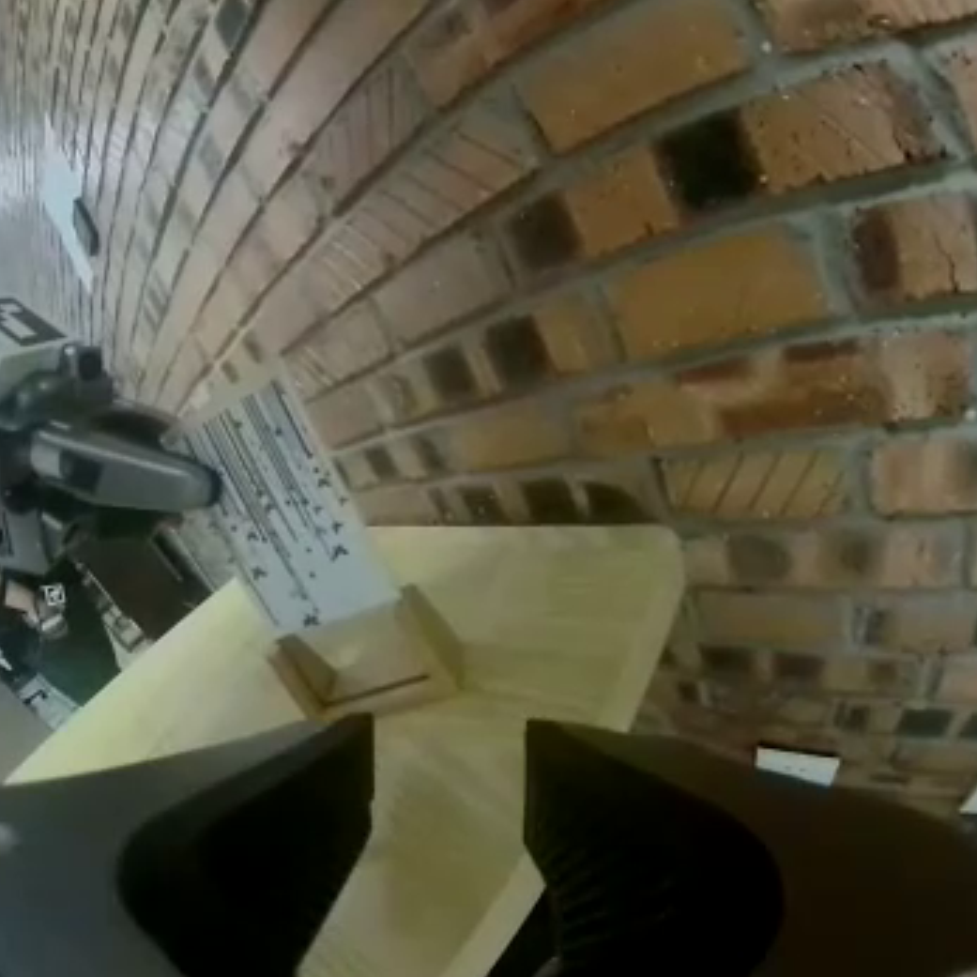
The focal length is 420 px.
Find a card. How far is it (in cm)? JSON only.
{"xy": [271, 496], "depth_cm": 21.4}
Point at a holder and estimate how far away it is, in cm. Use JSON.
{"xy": [373, 646], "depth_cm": 25.2}
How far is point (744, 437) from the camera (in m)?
0.220
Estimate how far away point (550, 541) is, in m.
0.325
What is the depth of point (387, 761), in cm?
21.2
